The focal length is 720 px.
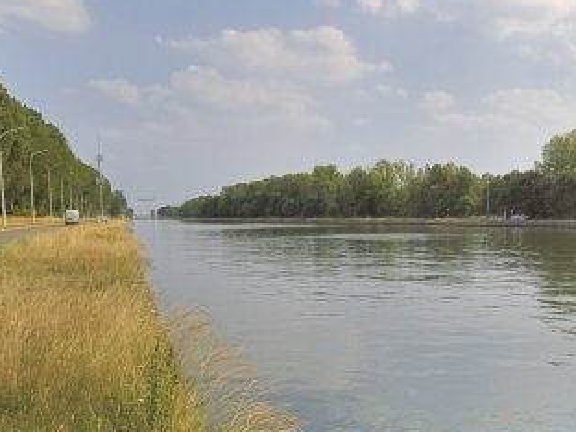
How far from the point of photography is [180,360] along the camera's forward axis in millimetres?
11674

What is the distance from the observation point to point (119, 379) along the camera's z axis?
8373mm

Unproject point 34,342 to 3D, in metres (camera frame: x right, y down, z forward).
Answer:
(-3.27, 1.69, 9.61)

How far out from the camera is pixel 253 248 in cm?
6161

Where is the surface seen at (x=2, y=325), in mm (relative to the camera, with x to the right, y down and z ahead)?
(-3933, 1573, 10326)

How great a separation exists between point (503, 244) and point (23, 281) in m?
56.2

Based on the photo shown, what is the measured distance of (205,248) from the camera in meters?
63.1

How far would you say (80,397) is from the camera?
311 inches

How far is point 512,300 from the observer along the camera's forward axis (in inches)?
950

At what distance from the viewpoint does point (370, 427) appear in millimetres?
9951

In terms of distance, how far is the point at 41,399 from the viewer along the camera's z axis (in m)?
7.61

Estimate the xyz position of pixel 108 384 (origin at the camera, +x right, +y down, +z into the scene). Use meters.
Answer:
(-2.02, 1.95, 8.28)

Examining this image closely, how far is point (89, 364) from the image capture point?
28.6 feet
